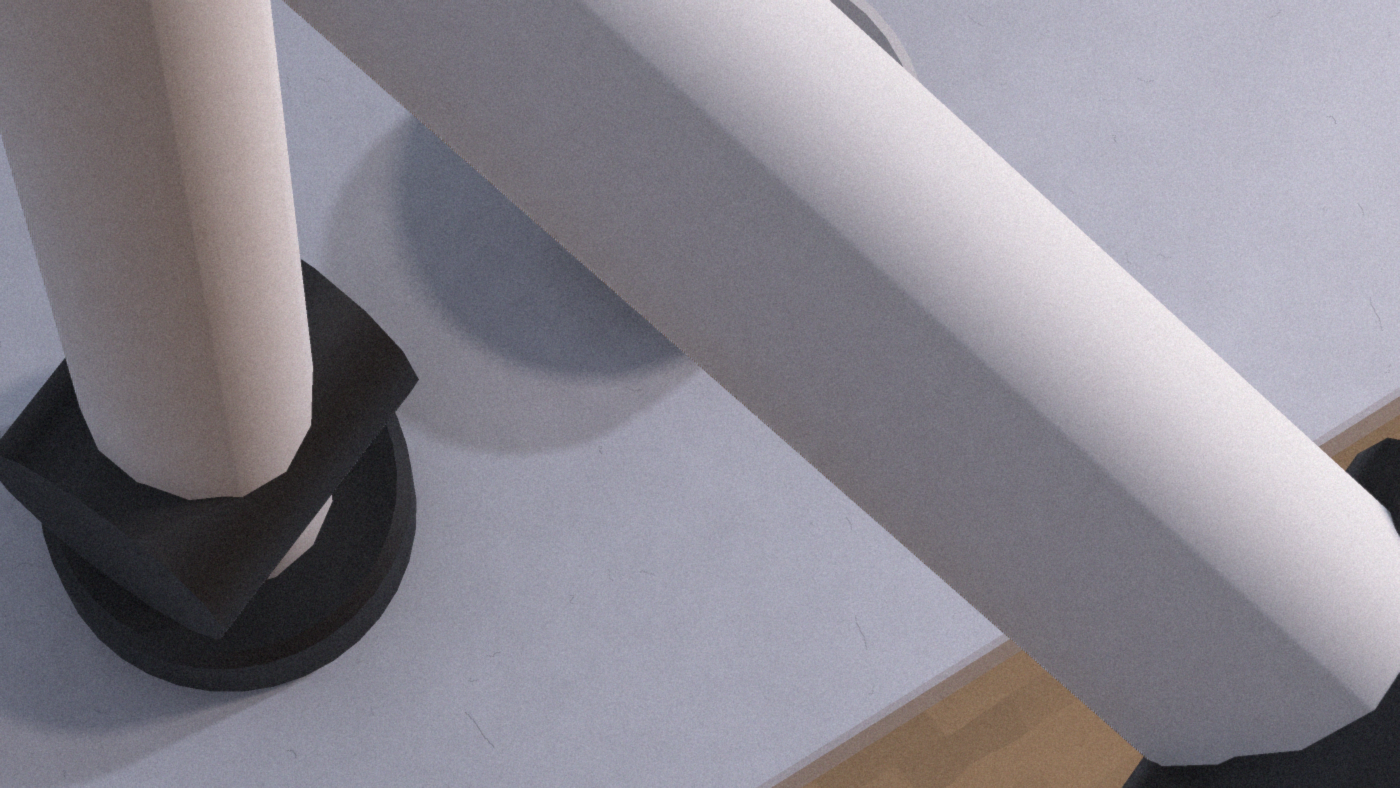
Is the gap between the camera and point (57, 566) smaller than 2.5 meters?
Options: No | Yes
Yes
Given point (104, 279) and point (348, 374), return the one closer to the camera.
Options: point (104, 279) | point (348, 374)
point (104, 279)
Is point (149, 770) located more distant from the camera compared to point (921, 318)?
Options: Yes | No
Yes
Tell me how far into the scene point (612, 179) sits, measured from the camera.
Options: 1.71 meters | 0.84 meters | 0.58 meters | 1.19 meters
0.84 meters
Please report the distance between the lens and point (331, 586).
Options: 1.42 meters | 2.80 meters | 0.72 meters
1.42 meters
